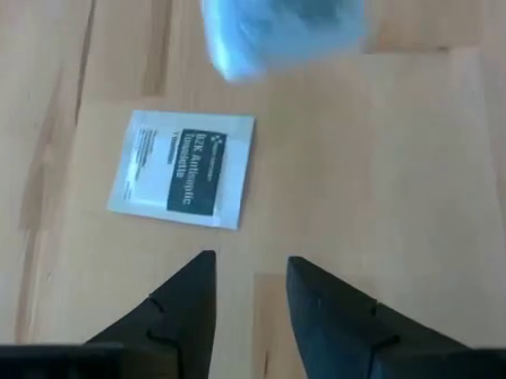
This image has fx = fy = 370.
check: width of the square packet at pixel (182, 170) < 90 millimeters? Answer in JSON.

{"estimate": true}

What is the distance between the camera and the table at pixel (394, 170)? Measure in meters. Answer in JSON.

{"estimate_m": 0.139}

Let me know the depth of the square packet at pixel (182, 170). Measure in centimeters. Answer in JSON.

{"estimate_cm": 15.8}

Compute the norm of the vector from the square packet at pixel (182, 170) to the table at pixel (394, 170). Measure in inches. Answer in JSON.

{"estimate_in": 3.3}

